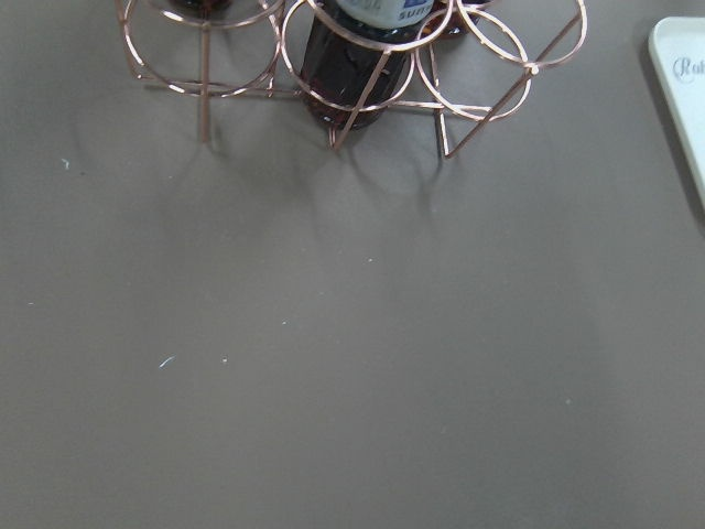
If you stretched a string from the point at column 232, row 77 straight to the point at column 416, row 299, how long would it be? approx. 202 mm
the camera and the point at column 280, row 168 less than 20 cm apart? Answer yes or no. no
